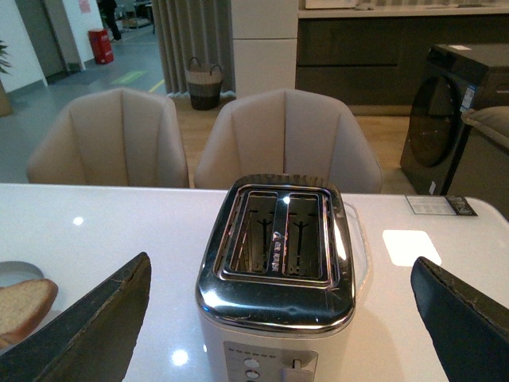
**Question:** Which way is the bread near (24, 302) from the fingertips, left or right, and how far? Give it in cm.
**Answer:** Left: 30.4 cm.

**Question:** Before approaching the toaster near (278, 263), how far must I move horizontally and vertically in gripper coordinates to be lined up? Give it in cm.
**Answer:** Right: 1.6 cm / down: 15.0 cm.

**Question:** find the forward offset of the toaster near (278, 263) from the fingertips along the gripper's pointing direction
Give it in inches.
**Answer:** 6.5 in.

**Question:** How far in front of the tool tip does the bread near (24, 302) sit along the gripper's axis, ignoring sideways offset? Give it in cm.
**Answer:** 20.1 cm.

